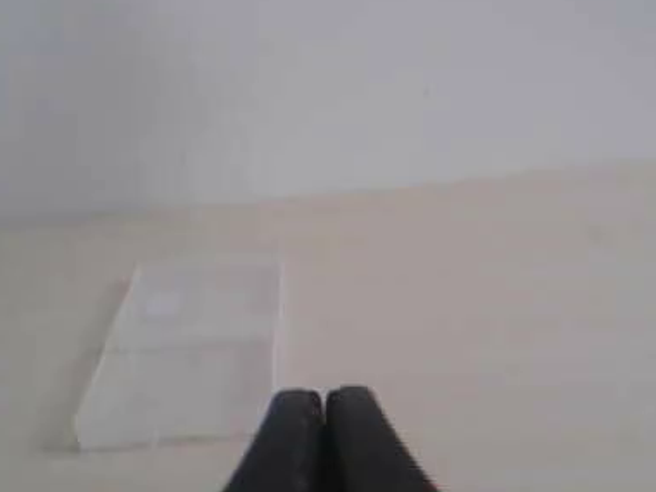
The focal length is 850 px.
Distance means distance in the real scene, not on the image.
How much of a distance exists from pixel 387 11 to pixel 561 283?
24.3 cm

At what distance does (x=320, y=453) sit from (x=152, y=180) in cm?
63.8

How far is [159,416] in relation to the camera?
1.566 ft

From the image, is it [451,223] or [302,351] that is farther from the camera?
[451,223]

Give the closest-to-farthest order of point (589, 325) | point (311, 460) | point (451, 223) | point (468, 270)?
point (311, 460) < point (589, 325) < point (468, 270) < point (451, 223)

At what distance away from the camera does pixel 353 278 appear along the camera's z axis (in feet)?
1.946

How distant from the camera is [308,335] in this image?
536 mm

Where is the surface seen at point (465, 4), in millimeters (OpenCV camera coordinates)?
(103, -182, 639)

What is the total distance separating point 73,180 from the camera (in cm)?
71.5

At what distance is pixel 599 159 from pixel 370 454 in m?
0.657

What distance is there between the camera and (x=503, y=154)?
705 mm

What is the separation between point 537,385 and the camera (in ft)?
1.548

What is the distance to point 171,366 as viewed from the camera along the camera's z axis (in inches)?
20.48

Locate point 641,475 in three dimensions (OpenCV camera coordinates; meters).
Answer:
(0.146, 0.107, 0.408)

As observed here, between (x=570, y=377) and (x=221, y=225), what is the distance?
0.322 metres

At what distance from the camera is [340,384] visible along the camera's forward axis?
19.32 inches

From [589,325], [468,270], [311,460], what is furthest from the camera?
[468,270]

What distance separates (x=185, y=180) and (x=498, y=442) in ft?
1.248

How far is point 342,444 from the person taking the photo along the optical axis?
0.099 m

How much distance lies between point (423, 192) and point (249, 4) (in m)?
0.209

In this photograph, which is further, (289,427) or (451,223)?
(451,223)

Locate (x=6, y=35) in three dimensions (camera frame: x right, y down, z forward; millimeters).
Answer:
(-249, -163, 651)

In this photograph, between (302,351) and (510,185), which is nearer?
(302,351)
